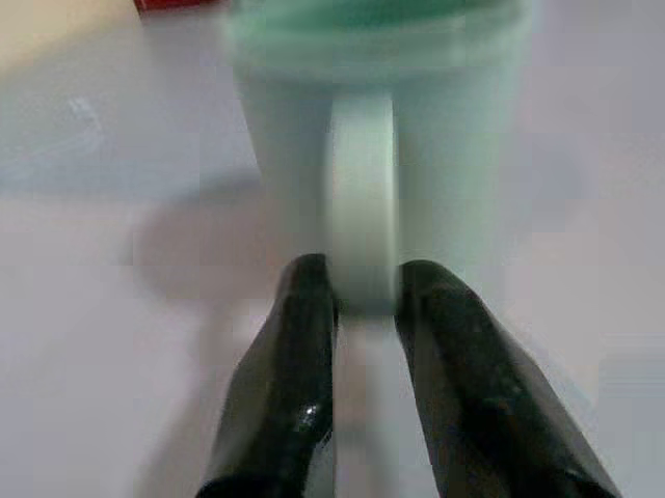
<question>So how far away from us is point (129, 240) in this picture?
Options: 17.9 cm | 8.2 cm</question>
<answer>17.9 cm</answer>
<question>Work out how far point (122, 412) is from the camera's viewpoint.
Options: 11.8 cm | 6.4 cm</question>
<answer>11.8 cm</answer>
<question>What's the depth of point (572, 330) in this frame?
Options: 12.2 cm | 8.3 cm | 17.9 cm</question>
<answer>12.2 cm</answer>
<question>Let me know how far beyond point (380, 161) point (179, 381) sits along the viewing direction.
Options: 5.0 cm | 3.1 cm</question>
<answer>5.0 cm</answer>
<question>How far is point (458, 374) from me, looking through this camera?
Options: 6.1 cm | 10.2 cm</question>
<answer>6.1 cm</answer>
